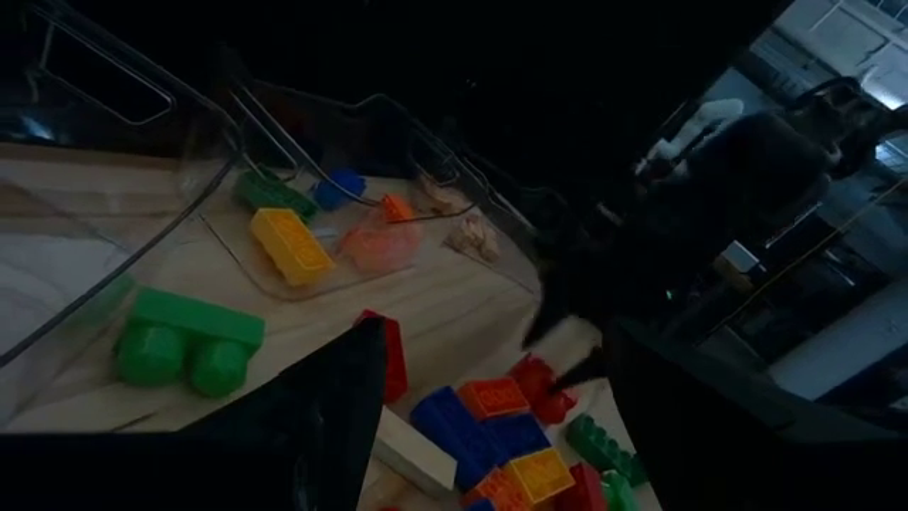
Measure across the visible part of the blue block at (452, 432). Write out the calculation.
Actual span ≈ 6.6 cm
Edge pixels: (427, 398), (485, 475)
Span in pixels = √((485 - 427)² + (475 - 398)²) = 96 px
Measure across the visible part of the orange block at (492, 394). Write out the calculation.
Actual span ≈ 3.1 cm
Edge pixels: (489, 379), (496, 415)
Span in pixels = √((496 - 489)² + (415 - 379)²) = 37 px
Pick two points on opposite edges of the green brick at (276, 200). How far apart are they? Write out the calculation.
Actual span ≈ 7.0 cm
Edge pixels: (239, 176), (307, 221)
Span in pixels = √((307 - 239)² + (221 - 176)²) = 82 px
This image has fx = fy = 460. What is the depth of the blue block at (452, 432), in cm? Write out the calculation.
Depth = focal length × actual span / span in pixels = 460 × 6.6 / 96 = 31.6 cm
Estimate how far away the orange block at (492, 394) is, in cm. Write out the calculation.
Depth = focal length × actual span / span in pixels = 460 × 3.1 / 37 = 38.5 cm
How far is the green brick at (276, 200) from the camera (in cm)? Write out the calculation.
Depth = focal length × actual span / span in pixels = 460 × 7.0 / 82 = 39.3 cm
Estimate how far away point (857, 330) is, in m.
3.238
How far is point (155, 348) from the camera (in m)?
0.229
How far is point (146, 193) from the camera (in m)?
0.333
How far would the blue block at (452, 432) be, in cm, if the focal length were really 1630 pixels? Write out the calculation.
Depth = focal length × actual span / span in pixels = 1630 × 6.6 / 96 = 112.1 cm
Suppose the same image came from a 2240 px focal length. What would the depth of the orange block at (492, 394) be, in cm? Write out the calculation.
Depth = focal length × actual span / span in pixels = 2240 × 3.1 / 37 = 187.7 cm
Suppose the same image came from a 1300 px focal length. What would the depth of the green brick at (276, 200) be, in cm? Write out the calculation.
Depth = focal length × actual span / span in pixels = 1300 × 7.0 / 82 = 111.0 cm
